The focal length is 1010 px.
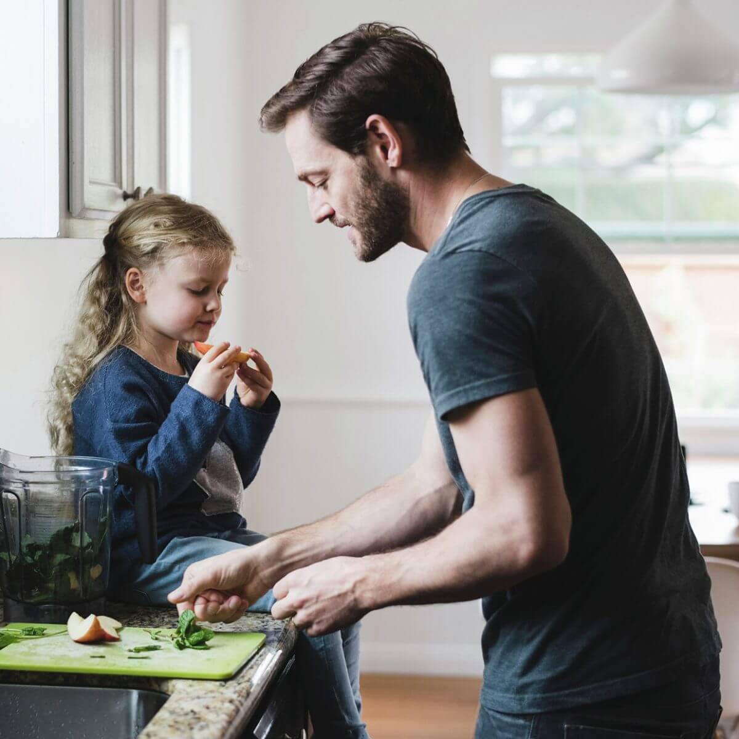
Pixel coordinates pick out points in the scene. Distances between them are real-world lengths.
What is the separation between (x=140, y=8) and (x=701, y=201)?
8.39 ft

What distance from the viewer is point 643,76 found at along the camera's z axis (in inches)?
102

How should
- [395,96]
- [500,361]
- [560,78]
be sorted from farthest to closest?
[560,78]
[395,96]
[500,361]

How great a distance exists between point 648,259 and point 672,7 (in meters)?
1.54

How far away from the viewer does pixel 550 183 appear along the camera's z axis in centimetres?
386

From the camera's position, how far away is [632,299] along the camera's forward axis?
117cm

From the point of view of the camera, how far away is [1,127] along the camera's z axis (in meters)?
1.54

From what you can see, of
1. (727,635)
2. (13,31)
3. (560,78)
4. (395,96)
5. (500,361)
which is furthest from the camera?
(560,78)

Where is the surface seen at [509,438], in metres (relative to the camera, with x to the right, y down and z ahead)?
(0.14, 0.07, 1.00)

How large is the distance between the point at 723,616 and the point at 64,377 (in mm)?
1587

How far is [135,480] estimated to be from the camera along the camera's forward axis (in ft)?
4.81

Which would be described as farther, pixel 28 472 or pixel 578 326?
pixel 28 472

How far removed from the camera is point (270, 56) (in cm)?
368

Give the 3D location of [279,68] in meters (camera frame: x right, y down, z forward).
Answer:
(-0.33, -1.10, 3.68)

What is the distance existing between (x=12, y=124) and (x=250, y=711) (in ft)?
3.11

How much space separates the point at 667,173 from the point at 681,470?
2.89m

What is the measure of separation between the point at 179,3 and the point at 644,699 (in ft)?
8.16

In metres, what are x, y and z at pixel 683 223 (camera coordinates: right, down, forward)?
(1.21, -0.56, 3.86)

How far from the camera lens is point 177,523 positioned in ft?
5.44

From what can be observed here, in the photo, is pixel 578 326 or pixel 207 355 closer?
pixel 578 326

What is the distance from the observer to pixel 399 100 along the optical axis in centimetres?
124

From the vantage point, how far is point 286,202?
12.2ft

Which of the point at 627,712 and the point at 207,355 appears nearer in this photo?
the point at 627,712
